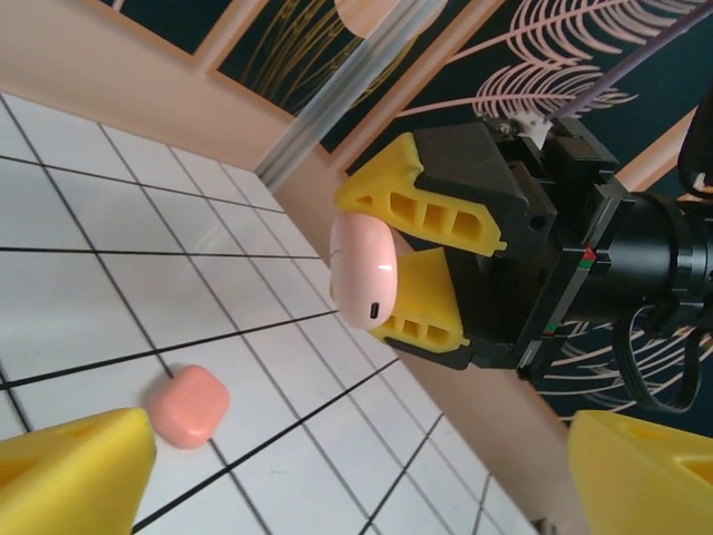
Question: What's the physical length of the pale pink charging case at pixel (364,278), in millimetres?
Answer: about 43 millimeters

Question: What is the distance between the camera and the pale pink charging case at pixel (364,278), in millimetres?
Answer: about 159 millimeters

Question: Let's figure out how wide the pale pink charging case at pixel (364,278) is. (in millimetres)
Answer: about 25 millimeters

